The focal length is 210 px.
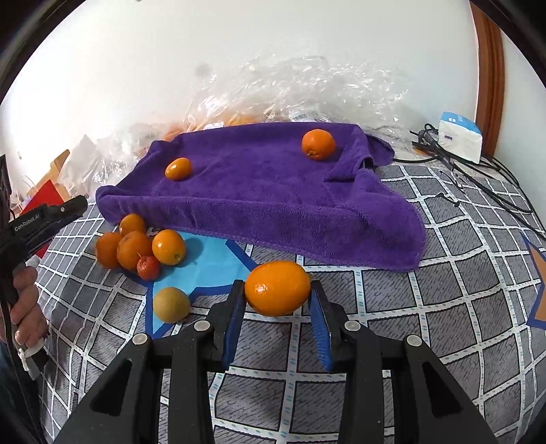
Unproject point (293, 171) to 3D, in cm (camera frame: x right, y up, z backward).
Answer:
(1.9, 7.1, -23.9)

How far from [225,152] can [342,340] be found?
32.0 cm

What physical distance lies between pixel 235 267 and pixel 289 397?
0.104 metres

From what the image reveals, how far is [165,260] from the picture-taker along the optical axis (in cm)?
16.2

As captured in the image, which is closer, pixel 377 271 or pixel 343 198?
pixel 377 271

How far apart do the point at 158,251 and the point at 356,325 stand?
0.528 ft

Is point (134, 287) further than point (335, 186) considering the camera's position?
No

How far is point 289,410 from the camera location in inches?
3.28

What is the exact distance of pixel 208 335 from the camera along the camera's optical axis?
72mm

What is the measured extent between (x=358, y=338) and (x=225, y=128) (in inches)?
14.15

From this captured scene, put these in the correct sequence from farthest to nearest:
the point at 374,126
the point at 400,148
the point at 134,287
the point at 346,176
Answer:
the point at 374,126
the point at 400,148
the point at 346,176
the point at 134,287

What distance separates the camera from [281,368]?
0.103 meters

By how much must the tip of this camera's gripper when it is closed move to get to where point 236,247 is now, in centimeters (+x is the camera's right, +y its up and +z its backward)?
(-3.5, 2.4, -4.8)

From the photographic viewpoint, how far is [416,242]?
0.419 feet

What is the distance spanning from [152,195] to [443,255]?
13.70 inches

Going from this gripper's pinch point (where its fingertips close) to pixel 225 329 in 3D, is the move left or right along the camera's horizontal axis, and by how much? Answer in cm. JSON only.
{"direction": "left", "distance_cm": 2.2}

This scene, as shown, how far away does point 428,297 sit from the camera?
0.114m

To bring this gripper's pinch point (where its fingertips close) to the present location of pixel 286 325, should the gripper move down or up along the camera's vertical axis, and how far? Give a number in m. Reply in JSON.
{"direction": "down", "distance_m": 0.022}

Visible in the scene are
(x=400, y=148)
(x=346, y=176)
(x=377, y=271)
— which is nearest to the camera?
(x=377, y=271)

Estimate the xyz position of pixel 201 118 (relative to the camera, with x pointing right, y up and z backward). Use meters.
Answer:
(-0.160, 0.241, -0.379)

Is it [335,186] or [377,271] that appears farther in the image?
[335,186]

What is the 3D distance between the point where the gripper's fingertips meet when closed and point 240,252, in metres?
0.057

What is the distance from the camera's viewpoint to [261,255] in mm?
167

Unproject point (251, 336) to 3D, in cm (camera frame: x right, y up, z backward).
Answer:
(-1.6, -6.6, -12.1)

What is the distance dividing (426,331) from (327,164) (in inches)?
8.22

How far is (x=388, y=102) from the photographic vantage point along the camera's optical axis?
29.0cm

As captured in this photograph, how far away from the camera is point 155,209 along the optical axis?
194 mm
